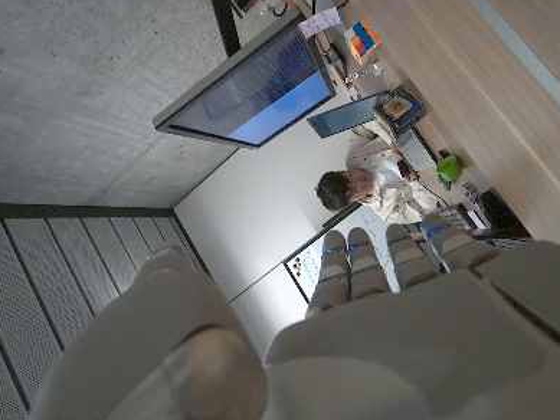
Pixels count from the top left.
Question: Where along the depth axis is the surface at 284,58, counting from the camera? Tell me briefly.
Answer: From the viewpoint of this photo, the surface at 284,58 is 717 mm away.

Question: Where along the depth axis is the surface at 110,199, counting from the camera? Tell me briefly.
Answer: From the viewpoint of this photo, the surface at 110,199 is 2108 mm away.

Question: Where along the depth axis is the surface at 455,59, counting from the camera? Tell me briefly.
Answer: From the viewpoint of this photo, the surface at 455,59 is 353 mm away.

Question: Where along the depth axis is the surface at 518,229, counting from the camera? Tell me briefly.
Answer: From the viewpoint of this photo, the surface at 518,229 is 562 mm away.

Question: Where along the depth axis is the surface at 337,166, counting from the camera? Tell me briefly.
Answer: From the viewpoint of this photo, the surface at 337,166 is 2343 mm away.

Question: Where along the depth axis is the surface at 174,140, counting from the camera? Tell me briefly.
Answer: From the viewpoint of this photo, the surface at 174,140 is 2000 mm away.

